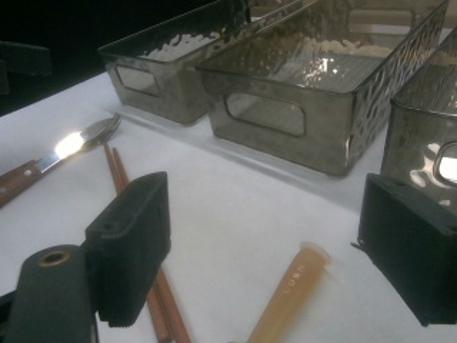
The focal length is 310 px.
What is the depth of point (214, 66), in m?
0.308
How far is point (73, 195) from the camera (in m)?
0.293
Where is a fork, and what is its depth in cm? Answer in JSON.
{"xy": [42, 167], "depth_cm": 32.7}
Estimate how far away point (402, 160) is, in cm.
20.4
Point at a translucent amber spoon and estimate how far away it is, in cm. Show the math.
Position in the image: (292, 285)
Endpoints: (276, 290), (302, 305)
Span in the image = √((302 − 276)² + (305 − 290)²) = 30 px
Real span ≈ 1.7 cm
Depth = focal length × real span / span in the image = 310 × 1.7 / 30 = 17.6 cm
